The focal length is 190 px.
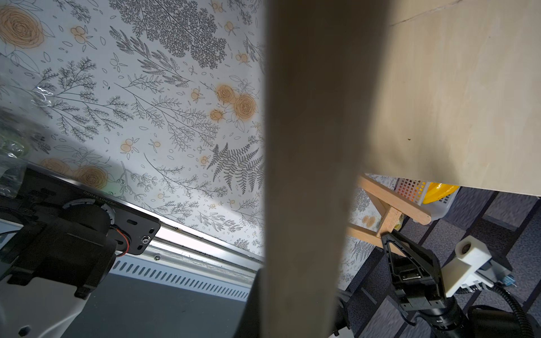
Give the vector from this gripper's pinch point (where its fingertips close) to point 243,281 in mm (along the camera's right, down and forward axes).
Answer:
(-79, 231, 408)

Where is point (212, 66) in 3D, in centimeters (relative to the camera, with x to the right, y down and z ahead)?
(-10.2, -16.0, 31.9)

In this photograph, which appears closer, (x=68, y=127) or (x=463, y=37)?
(x=68, y=127)

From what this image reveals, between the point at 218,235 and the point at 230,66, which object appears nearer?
the point at 230,66

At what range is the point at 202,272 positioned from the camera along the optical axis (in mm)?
436

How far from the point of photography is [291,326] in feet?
0.198

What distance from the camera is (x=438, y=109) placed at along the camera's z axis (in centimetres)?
34.6

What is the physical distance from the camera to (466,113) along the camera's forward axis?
32.9 cm

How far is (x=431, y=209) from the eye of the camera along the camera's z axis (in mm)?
732

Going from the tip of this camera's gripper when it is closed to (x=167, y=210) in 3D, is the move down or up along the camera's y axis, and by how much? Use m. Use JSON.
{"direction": "down", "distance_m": 0.025}

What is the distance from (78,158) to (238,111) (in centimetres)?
24.9

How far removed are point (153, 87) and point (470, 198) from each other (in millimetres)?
1042

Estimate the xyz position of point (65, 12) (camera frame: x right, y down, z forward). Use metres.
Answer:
(-0.252, -0.176, 0.231)

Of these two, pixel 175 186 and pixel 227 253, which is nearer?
pixel 175 186

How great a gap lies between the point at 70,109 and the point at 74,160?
0.068 meters

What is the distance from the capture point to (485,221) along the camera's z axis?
65.8 centimetres

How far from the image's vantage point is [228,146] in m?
0.373

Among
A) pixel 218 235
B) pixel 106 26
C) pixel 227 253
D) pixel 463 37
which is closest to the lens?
pixel 106 26

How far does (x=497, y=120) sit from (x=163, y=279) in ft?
2.199

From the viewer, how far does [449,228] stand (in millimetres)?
713

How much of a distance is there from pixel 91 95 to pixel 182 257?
309 millimetres

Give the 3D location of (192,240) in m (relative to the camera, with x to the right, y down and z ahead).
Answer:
(-0.171, 0.143, 0.402)

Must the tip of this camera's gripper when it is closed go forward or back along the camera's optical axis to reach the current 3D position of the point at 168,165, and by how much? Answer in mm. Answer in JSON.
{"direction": "forward", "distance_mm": 240}

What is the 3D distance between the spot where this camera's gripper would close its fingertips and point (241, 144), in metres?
0.311

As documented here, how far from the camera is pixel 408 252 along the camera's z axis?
311mm

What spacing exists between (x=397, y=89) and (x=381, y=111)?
1.93 inches

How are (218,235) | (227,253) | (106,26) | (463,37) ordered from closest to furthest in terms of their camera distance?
(106,26), (463,37), (218,235), (227,253)
